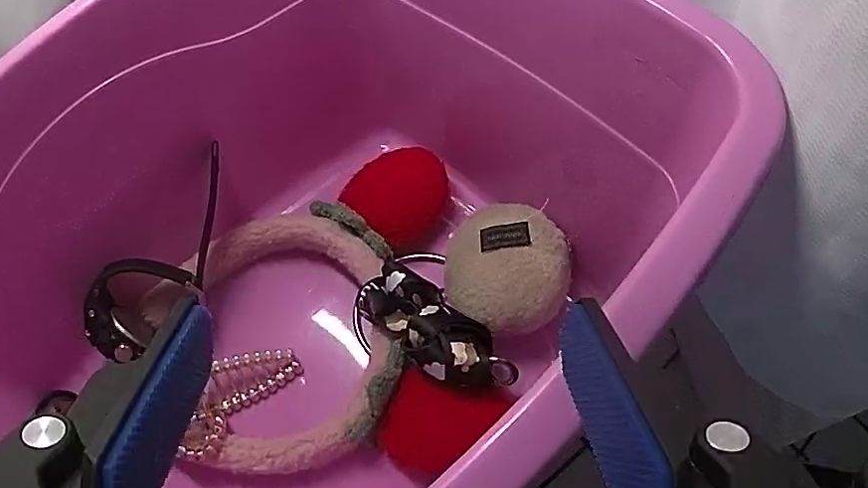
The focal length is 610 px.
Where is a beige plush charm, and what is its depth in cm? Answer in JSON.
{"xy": [508, 259], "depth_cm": 29.2}
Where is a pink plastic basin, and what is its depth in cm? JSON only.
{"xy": [347, 12], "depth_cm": 32.7}
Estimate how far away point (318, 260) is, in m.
0.359
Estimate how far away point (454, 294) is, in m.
0.293
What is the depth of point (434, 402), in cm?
26.3
